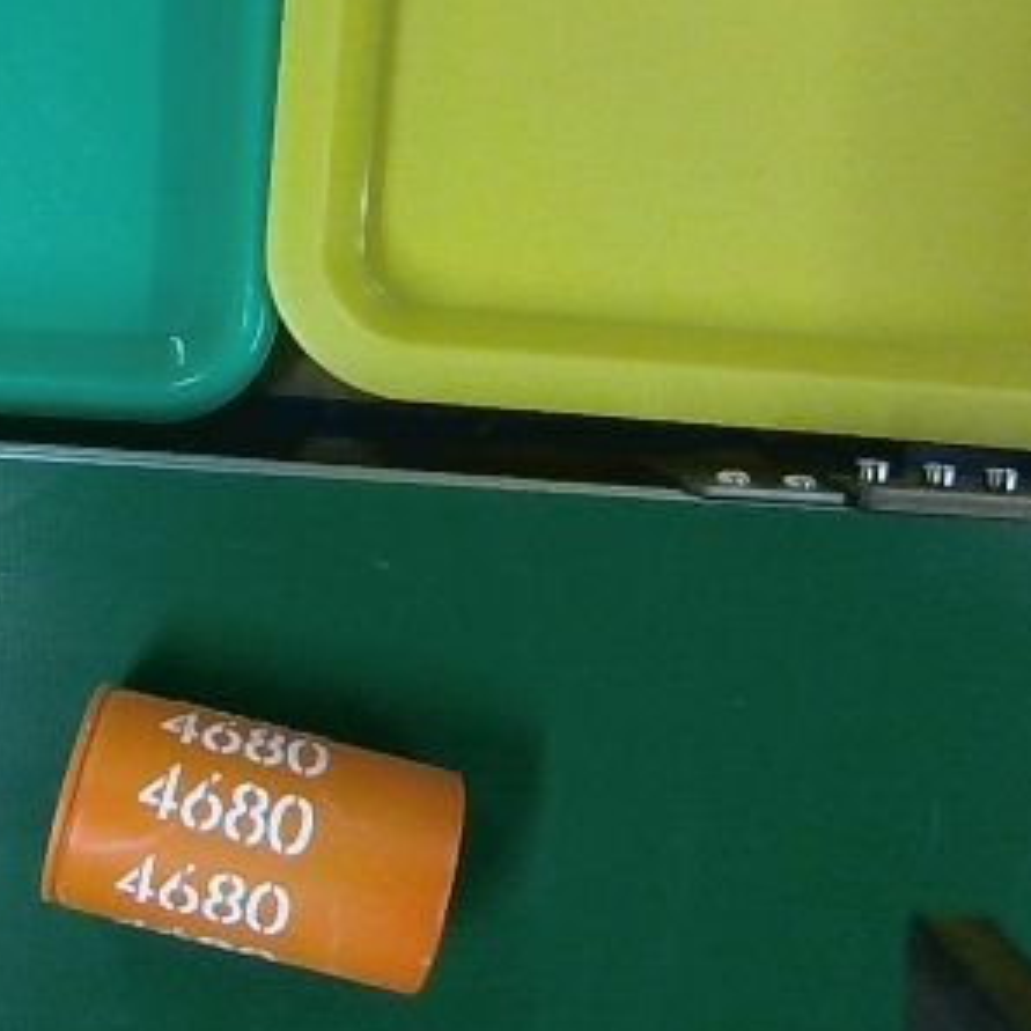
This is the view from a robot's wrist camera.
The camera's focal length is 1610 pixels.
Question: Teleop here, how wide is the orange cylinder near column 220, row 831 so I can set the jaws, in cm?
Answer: 4.7cm

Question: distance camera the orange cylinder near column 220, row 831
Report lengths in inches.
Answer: I'd estimate 13.2in.

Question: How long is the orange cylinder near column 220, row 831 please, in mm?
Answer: Maybe 82mm.

